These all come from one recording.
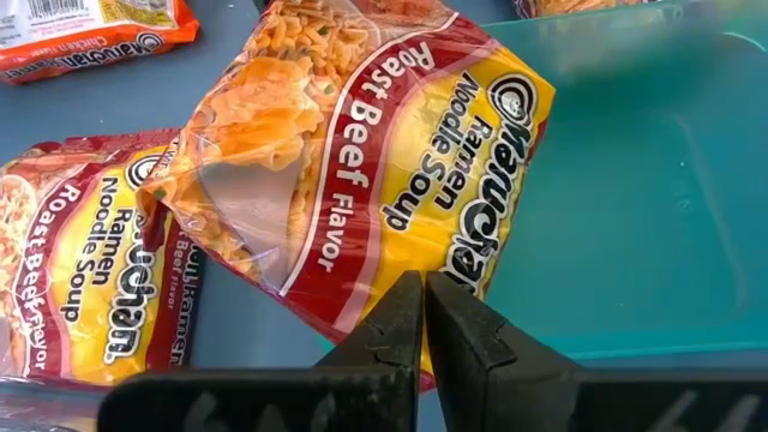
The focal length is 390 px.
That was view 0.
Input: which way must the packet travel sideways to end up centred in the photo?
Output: Right.
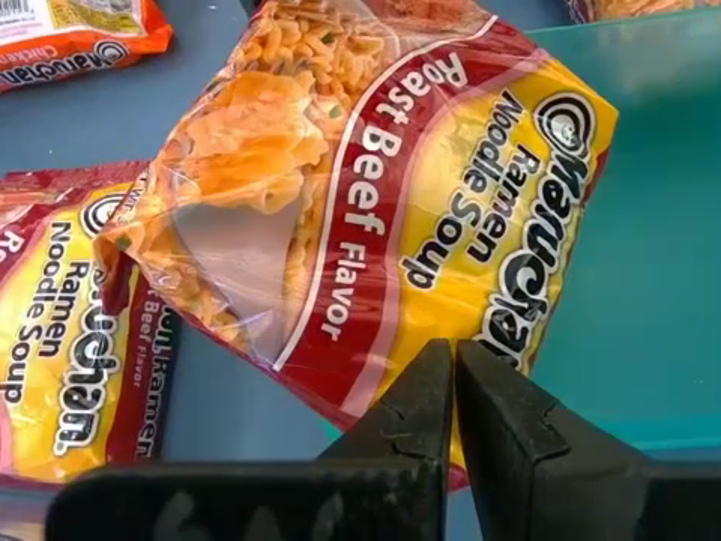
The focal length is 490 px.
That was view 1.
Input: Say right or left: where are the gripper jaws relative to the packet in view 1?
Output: Right.
